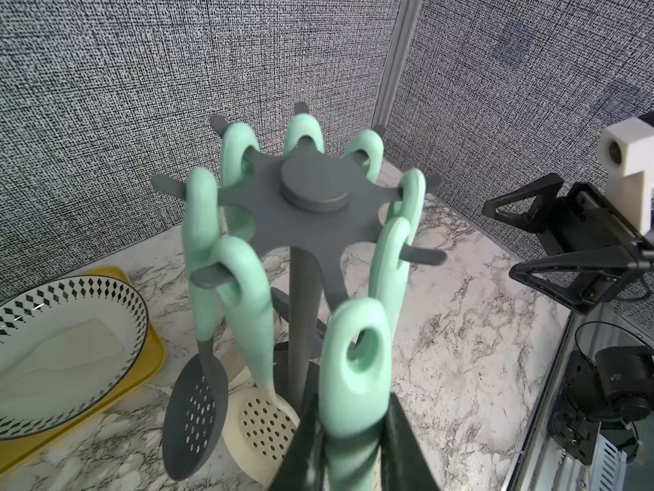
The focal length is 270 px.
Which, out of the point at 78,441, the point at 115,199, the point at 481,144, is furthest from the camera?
the point at 481,144

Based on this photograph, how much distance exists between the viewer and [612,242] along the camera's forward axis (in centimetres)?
20.5

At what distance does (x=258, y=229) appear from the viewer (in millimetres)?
94

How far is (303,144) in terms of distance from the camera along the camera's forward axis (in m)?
0.12

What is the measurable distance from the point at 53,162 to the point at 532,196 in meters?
0.63

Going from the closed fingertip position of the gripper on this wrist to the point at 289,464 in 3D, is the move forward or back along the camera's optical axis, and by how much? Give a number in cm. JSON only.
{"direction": "back", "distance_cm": 3.1}

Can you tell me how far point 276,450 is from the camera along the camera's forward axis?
0.28 metres

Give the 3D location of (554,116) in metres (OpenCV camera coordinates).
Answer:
(0.493, -0.260, 0.557)

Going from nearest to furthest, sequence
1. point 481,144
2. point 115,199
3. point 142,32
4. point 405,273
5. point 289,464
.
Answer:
point 289,464 → point 405,273 → point 142,32 → point 115,199 → point 481,144

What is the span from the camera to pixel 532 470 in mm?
395

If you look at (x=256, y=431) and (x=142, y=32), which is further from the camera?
(x=142, y=32)

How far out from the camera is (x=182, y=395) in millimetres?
301

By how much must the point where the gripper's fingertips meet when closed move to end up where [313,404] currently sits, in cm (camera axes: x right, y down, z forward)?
(-1.2, -0.5, -0.8)

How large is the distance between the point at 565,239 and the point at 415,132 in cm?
64.0

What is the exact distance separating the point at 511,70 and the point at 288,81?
0.49 m

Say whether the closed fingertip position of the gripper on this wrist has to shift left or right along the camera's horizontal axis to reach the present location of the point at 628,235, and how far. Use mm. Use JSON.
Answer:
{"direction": "right", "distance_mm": 235}

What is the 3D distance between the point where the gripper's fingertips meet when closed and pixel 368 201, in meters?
0.07

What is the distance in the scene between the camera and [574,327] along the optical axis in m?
0.57

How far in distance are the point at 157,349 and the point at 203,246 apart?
0.42m

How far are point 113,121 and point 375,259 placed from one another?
20.56 inches

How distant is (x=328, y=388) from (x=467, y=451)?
479 millimetres

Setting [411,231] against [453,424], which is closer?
[411,231]

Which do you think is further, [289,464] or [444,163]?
[444,163]

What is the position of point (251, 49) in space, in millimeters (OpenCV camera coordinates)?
(-134, -331, 513)

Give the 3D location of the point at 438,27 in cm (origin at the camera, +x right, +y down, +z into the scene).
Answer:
(27.3, -49.4, 65.2)

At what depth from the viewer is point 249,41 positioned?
0.51 metres

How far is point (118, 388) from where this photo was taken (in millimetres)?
392
